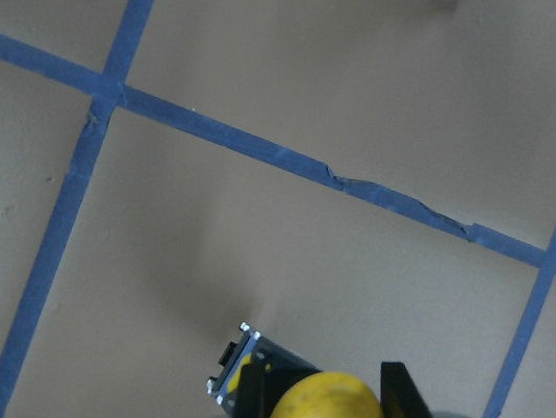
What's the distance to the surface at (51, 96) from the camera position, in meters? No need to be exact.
0.21 meters.
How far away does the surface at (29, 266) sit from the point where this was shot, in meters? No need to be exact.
0.21 meters.
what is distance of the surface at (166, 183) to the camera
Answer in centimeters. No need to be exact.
22 centimeters.
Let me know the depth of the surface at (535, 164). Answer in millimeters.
248 millimeters.
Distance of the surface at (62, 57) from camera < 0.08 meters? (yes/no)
No.
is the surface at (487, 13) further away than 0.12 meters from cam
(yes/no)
Yes.
